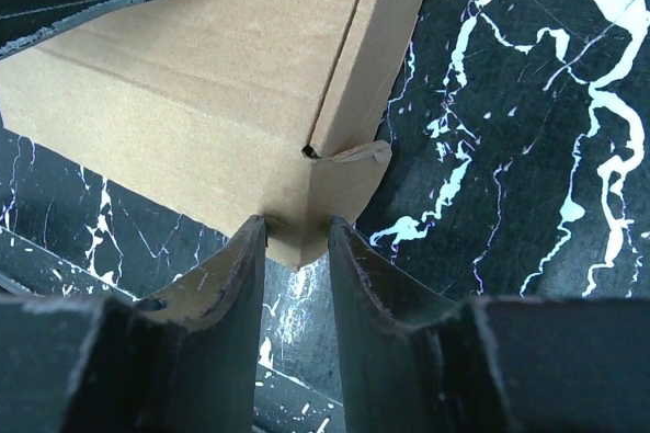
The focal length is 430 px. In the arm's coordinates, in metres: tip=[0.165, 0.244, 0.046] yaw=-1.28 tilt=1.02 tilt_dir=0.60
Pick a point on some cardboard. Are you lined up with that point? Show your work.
Cardboard: at (201, 95)
Where the gripper would land, going straight down: (298, 230)
Error right in the picture ≈ -0.024 m
Error up in the picture ≈ 0.045 m
Picture right, in the arm's axes = (cos(yaw), sin(yaw)) = (cos(-1.28), sin(-1.28)) = (0.287, -0.958)
Picture up, in the arm's axes = (-sin(yaw), cos(yaw)) = (0.958, 0.287)
Move = error right · picture right + error up · picture up = -0.024 · (0.287, -0.958) + 0.045 · (0.958, 0.287) = (0.036, 0.036) m
Target = tip + move = (0.165, 0.244) + (0.036, 0.036) = (0.201, 0.280) m
Distance to move = √(0.036² + 0.036²) = 0.051 m
Lined up (within 0.02 m)? 0.051 ≥ 0.02, so no
